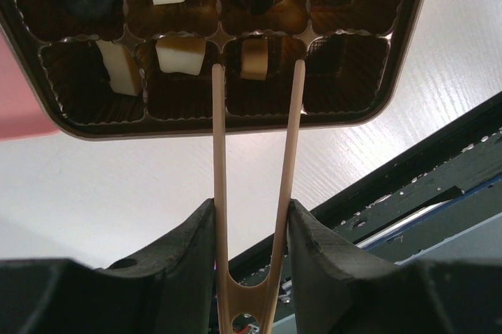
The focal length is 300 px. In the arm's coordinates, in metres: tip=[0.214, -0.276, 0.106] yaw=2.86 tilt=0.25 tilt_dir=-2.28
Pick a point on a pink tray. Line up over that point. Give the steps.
Pink tray: at (0, 111)
Where the gripper would land: (238, 114)
Error right in the image ≈ -0.163 m
Error up in the image ≈ 0.013 m
Image right, in the arm's axes = (cos(yaw), sin(yaw)) = (cos(2.86), sin(2.86)) = (-0.961, 0.278)
Image up, in the arm's axes = (-sin(yaw), cos(yaw)) = (-0.278, -0.961)
Move = error right × image right + error up × image up = -0.163 × (-0.961, 0.278) + 0.013 × (-0.278, -0.961) = (0.153, -0.058) m
New position = tip + move = (0.214, -0.276) + (0.153, -0.058) = (0.367, -0.334) m
Distance to move = √(0.153² + (-0.058)²) = 0.164 m
Lined up before the move (within 0.02 m)? 0.164 ≥ 0.02, so no
